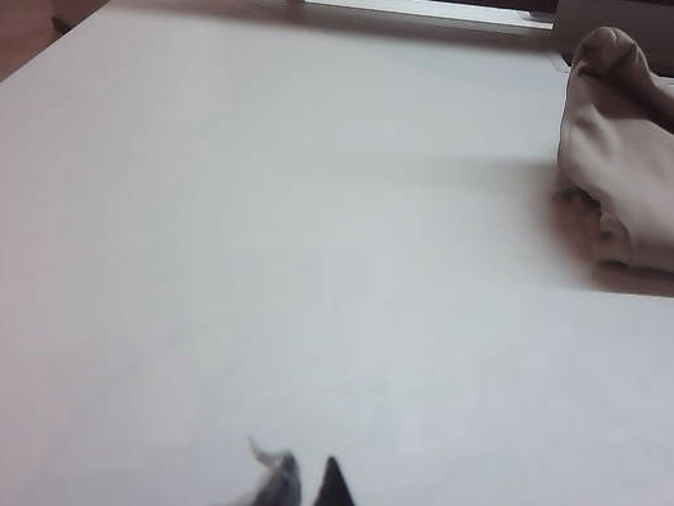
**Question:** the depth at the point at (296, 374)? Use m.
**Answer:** I'd say 0.268 m.

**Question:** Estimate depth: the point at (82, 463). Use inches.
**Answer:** Around 9.0 in.

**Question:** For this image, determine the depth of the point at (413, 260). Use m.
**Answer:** About 0.338 m.

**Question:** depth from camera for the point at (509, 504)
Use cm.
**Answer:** Somewhere near 22.4 cm.

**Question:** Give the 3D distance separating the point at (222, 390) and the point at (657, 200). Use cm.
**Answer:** About 27.5 cm apart.

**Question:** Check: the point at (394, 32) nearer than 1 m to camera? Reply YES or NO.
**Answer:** YES.

